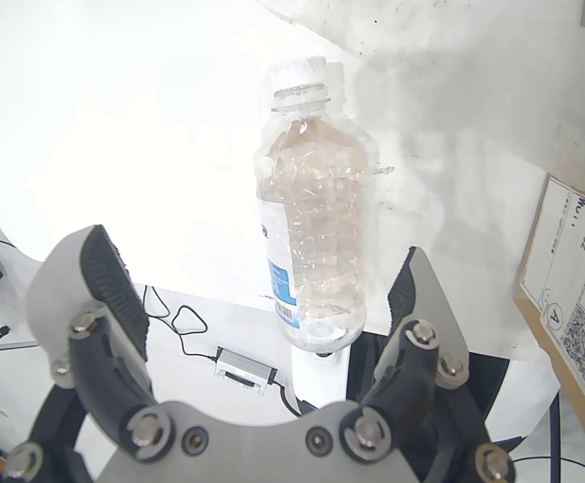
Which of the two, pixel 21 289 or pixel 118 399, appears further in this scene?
pixel 21 289

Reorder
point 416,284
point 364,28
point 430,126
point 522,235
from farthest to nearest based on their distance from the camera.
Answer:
1. point 522,235
2. point 430,126
3. point 364,28
4. point 416,284

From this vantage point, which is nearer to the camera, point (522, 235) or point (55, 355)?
point (55, 355)

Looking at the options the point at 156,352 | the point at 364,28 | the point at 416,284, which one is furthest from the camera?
the point at 156,352

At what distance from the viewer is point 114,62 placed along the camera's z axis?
19.3 cm

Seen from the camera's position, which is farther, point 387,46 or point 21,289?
point 21,289

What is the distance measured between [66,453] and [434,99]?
222 millimetres

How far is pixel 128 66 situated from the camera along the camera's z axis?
193 mm

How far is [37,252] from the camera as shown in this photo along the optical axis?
319mm

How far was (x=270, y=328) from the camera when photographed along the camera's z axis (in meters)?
1.222

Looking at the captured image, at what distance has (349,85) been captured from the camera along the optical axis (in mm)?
178

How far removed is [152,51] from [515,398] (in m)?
0.896

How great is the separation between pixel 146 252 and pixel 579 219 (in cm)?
32.6

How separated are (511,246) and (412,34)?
5.99 inches

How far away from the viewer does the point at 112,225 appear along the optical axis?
273 mm

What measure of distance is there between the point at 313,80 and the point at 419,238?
0.430ft

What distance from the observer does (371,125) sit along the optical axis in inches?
7.35

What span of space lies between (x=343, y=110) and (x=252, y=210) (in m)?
0.100

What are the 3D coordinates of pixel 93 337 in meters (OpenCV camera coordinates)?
(-0.055, 0.027, 0.074)

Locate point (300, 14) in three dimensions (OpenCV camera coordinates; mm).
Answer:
(5, -130, 162)

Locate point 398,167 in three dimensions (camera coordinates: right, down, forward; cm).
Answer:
(6.9, -4.8, 19.7)

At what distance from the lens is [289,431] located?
59 mm

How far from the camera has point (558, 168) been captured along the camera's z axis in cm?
18.0
